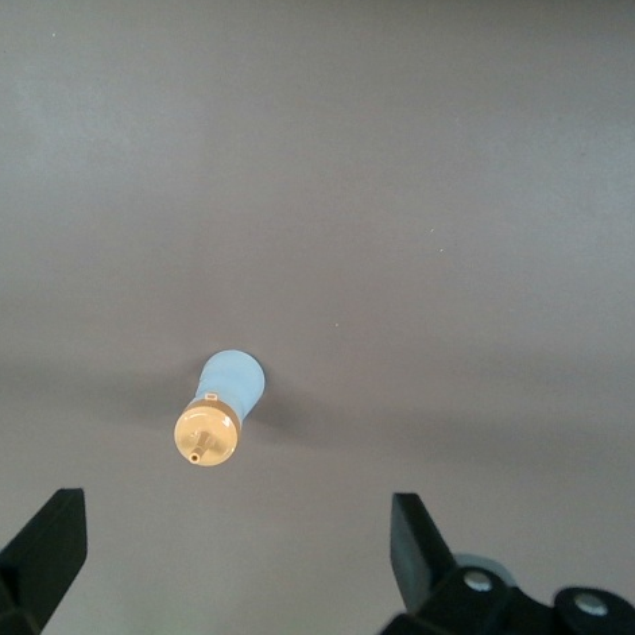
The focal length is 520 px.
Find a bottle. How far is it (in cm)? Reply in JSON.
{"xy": [229, 388], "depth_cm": 47.7}
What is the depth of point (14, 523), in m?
0.64
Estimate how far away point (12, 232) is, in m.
0.57
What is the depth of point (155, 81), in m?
0.53
